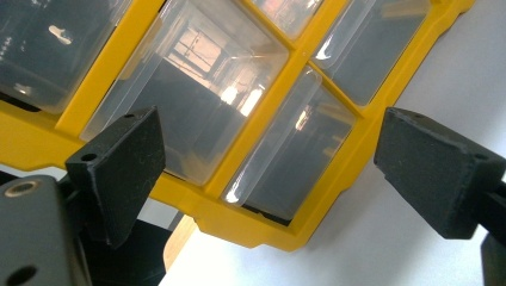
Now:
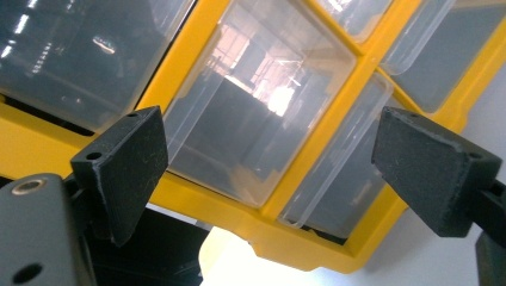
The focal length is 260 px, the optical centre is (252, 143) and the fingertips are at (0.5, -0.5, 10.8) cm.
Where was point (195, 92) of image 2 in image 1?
[136, 73]
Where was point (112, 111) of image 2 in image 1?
[58, 91]
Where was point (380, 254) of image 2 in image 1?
[319, 234]
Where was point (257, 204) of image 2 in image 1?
[200, 182]
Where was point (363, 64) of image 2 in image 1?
[295, 58]
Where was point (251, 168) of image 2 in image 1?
[194, 148]
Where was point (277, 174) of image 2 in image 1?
[219, 155]
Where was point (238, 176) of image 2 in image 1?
[182, 155]
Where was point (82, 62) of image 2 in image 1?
[31, 46]
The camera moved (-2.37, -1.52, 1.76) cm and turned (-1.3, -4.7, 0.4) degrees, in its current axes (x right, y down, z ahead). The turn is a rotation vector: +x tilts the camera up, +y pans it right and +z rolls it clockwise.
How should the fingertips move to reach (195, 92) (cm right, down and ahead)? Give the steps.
Match in image 1: (136, 73)
Lens distortion: small
Corrected for the turn = (136, 73) rotated by (1.3, 4.7, -0.4) degrees = (160, 70)
Parallax in x = 160 - 195 = -35 px
Pixels from centre = 160 - 252 = -92 px
Depth = (focal length · move right - pixels from centre · move ahead) / parallax = (260 · (-2.37) - (-92) · 1.76) / (-35) = (-616.2 - (-161.92)) / (-35) = -454.28 / (-35) = 13.0 cm
Right of the camera = (x - centre x) · depth / focal length = (195 - 252) · 13.0 / 260 = -2.9 cm
Down from the camera = (y - centre y) · depth / focal length = (92 - 143) · 13.0 / 260 = -2.5 cm
Offset = (right, down, depth) - fingertips = (-2.9, -2.5, 13.0) - (0.5, -0.5, 10.8) = (-3.4, -2.0, 2.2) cm
Would the fingertips close on that exact spot? no
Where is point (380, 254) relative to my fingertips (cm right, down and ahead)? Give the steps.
Match in image 1: (319, 234)
Lens distortion: small
Corrected for the turn = (319, 234) rotated by (1.3, 4.7, -0.4) degrees = (342, 229)
Parallax in x = 342 - 380 = -38 px
Pixels from centre = 342 - 252 = 90 px
Depth = (focal length · move right - pixels from centre · move ahead) / parallax = (260 · (-2.37) - 90 · 1.76) / (-38) = (-616.2 - 158.4) / (-38) = -774.6 / (-38) = 20.4 cm
Right of the camera = (x - centre x) · depth / focal length = (380 - 252) · 20.4 / 260 = 10.0 cm
Down from the camera = (y - centre y) · depth / focal length = (254 - 143) · 20.4 / 260 = 8.7 cm
Offset = (right, down, depth) - fingertips = (10.0, 8.7, 20.4) - (0.5, -0.5, 10.8) = (9.5, 9.2, 9.6) cm
Would the fingertips close on that exact spot? no
